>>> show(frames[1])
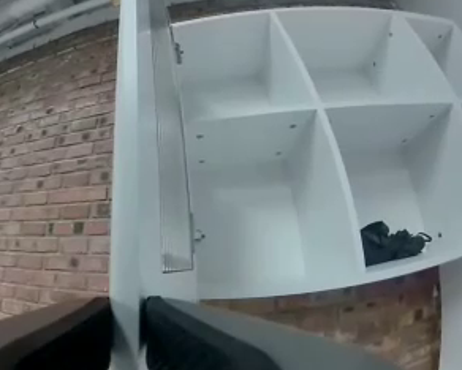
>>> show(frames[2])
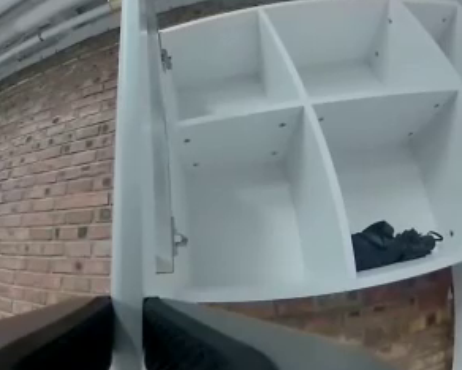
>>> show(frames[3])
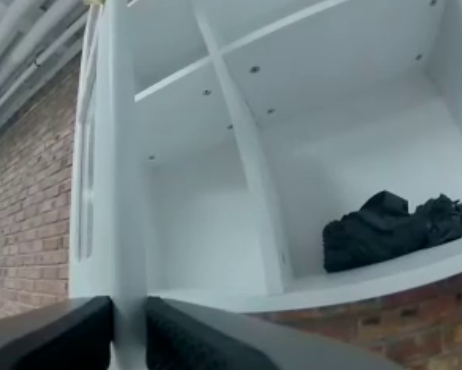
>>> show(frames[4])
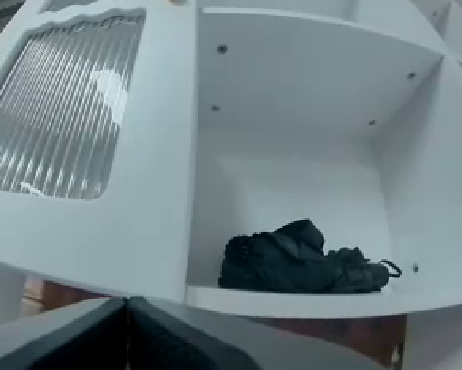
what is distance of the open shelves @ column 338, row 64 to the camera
35.9 centimetres.
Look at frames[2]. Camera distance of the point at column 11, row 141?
82.1 centimetres.
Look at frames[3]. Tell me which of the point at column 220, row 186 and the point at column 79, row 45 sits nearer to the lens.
The point at column 220, row 186.
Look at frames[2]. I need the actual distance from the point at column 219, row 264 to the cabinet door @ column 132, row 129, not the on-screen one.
52.3 centimetres.
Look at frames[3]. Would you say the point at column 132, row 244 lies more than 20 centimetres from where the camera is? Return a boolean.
False
